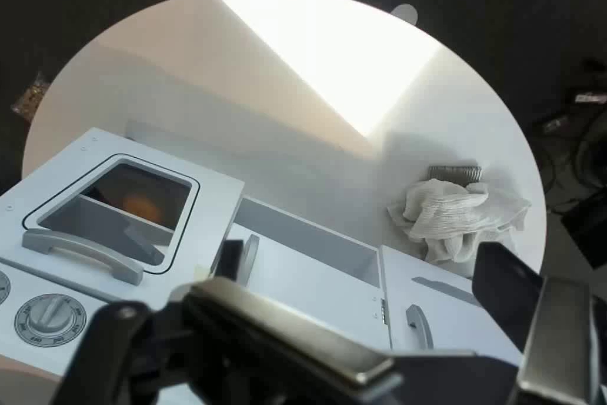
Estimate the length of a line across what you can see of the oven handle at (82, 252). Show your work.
Real size ≈ 12.3 cm
Edges: (24, 232), (143, 273)
Size in pixels = √((143 - 24)² + (273 - 232)²) = 126 px
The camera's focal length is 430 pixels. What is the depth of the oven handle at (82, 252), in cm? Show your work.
Distance = focal length × real size / size in pixels = 430 × 12.3 / 126 = 42.0 cm
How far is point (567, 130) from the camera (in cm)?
134.6
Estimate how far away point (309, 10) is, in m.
0.598
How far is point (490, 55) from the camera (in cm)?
127.3
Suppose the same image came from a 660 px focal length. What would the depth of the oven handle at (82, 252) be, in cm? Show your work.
Distance = focal length × real size / size in pixels = 660 × 12.3 / 126 = 64.4 cm
